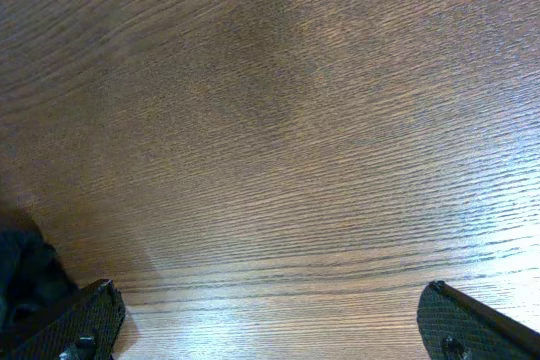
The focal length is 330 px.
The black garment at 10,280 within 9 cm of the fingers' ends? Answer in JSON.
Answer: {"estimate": false}
